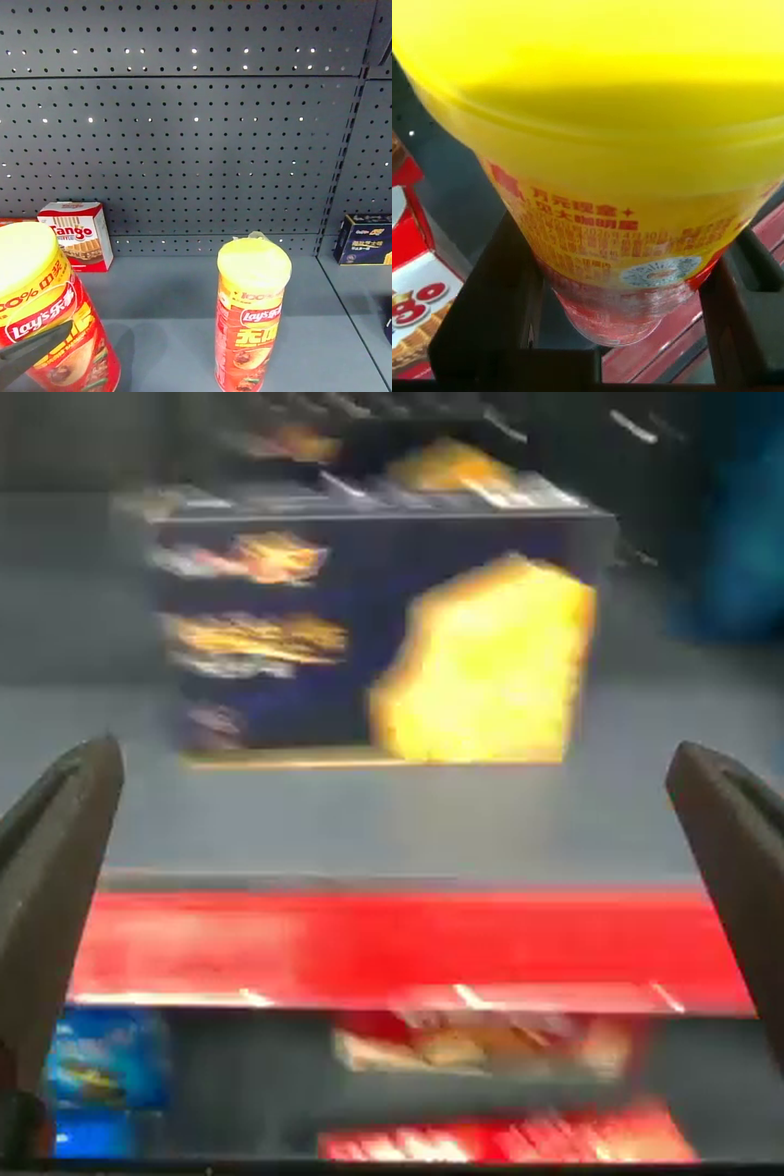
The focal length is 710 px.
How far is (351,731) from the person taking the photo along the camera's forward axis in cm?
31.3

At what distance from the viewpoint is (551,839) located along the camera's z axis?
27.7 centimetres

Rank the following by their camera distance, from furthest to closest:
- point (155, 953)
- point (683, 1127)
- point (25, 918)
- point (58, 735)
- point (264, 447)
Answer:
1. point (683, 1127)
2. point (264, 447)
3. point (58, 735)
4. point (155, 953)
5. point (25, 918)

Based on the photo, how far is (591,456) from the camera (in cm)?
48.0

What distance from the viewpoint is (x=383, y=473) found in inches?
17.19

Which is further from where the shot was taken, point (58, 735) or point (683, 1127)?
point (683, 1127)

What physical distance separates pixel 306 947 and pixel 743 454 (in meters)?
0.366

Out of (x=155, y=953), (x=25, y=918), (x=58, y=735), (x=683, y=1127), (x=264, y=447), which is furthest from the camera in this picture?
(x=683, y=1127)

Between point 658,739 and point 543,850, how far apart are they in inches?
4.09

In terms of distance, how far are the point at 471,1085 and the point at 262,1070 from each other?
17.7 cm

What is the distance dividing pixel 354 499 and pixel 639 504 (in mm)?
306

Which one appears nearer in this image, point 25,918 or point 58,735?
point 25,918

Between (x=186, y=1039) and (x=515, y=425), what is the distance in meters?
0.542

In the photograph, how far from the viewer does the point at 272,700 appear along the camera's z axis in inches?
11.87

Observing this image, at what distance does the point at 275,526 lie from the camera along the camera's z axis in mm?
266

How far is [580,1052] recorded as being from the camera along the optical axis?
61.6 centimetres

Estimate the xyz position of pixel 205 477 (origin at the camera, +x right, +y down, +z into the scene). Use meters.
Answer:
(-0.122, -0.200, 0.458)

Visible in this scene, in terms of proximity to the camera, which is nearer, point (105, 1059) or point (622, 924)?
point (622, 924)

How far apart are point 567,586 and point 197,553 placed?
5.90 inches

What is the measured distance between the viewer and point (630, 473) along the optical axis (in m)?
0.489

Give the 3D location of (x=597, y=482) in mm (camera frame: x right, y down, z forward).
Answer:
(138, -204, 491)

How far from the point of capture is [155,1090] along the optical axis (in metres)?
0.554

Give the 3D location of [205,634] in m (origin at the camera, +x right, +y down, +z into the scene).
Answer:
(-0.076, -0.060, 0.284)
